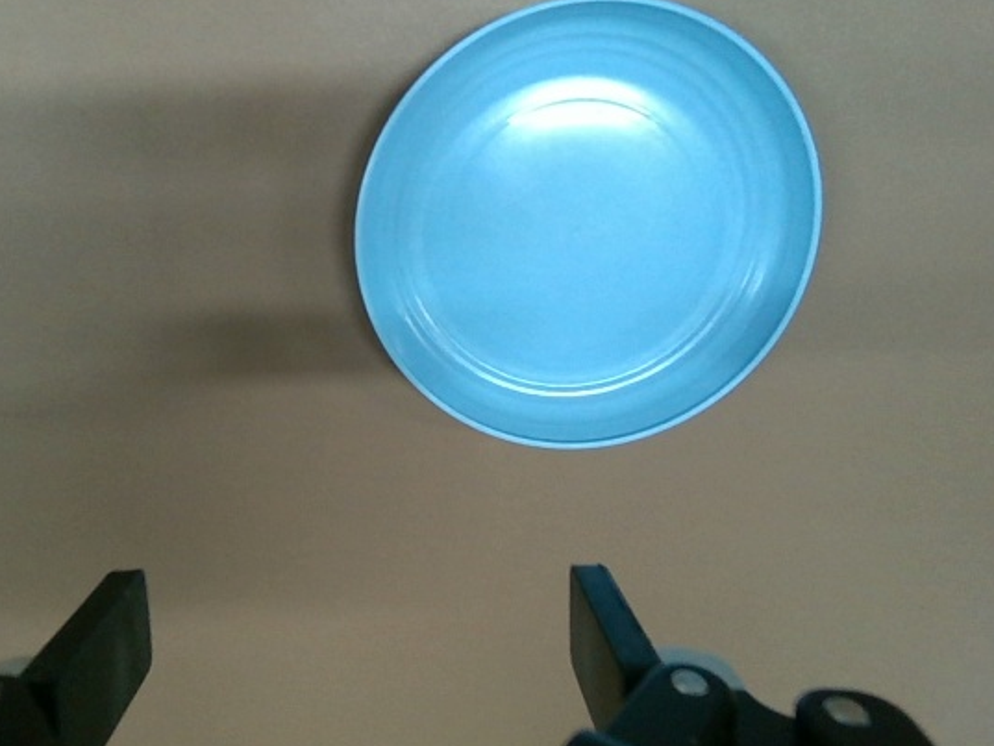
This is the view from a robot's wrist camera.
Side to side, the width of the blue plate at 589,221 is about 20 centimeters.
